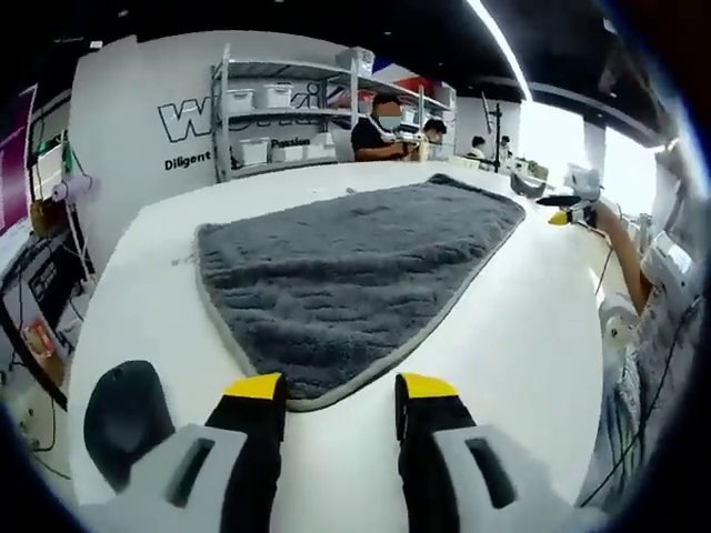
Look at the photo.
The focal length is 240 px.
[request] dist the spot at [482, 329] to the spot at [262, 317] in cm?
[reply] 16.5 cm
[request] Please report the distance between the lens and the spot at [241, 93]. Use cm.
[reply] 152.6 cm
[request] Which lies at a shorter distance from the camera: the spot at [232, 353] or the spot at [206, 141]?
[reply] The spot at [232, 353]
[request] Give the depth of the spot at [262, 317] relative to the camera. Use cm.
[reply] 15.5 cm
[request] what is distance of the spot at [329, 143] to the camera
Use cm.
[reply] 233.0 cm
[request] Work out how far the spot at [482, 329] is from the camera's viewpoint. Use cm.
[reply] 15.5 cm
